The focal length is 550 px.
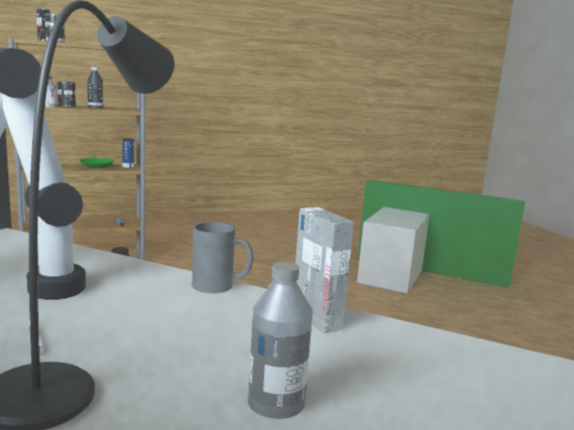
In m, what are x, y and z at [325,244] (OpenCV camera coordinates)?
(0.057, 0.044, 0.815)

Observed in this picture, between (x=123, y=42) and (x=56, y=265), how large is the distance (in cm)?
41.4

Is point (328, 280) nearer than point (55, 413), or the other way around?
point (55, 413)

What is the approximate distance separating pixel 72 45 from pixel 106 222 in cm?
81.2

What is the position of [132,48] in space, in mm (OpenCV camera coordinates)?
(-185, -199, 660)

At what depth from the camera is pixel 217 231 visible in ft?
3.283

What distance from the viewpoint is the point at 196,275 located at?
0.958 m

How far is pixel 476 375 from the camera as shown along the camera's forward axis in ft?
2.450

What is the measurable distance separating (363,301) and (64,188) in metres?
1.971

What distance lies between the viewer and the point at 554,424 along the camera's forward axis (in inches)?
25.55

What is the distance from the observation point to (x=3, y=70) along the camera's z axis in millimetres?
765

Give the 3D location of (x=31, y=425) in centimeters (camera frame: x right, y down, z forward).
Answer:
(-26.2, 21.6, 56.1)

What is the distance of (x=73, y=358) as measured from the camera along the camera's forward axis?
715mm

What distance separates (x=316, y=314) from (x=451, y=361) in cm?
20.6

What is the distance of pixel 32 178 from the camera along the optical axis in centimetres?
56.4

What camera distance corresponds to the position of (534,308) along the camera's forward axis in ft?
8.840

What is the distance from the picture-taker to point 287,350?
1.970ft

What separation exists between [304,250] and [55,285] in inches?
15.82

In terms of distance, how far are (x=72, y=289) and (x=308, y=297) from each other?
1.262ft
